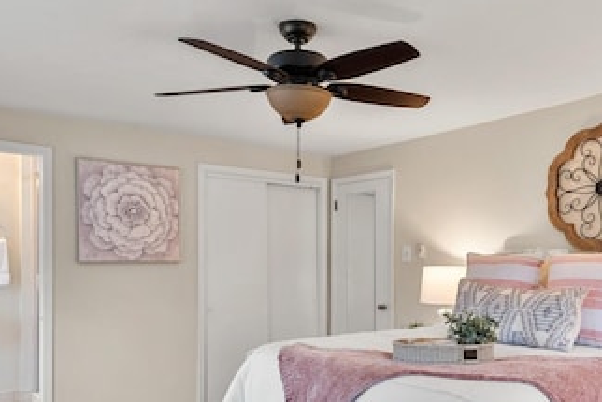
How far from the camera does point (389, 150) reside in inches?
198

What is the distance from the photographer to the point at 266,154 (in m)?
5.32

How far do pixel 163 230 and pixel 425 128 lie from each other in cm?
216

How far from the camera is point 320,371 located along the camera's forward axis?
7.17 feet

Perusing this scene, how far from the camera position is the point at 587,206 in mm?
3434

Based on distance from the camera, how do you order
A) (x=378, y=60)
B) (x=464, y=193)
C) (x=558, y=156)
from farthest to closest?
(x=464, y=193)
(x=558, y=156)
(x=378, y=60)

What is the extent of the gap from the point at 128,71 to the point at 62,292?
1.78m

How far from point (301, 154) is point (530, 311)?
322 centimetres

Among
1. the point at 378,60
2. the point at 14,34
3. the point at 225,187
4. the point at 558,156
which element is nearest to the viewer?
the point at 378,60

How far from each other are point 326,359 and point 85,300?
2.70 m

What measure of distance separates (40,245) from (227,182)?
151 centimetres

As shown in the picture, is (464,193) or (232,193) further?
(232,193)

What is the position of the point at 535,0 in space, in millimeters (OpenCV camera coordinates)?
(933, -786, 2309)

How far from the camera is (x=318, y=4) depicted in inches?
95.6

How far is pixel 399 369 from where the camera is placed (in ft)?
6.44

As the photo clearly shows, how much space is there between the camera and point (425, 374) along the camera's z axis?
6.15 feet

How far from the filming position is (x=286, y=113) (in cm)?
253

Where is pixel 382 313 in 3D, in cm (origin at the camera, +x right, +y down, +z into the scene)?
(72, 98, 497)

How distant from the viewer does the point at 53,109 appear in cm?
425

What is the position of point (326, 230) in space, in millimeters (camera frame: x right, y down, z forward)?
(258, 296, 5606)

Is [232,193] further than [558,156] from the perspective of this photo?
Yes

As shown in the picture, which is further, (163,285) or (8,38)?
(163,285)

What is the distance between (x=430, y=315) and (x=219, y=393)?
6.29 ft
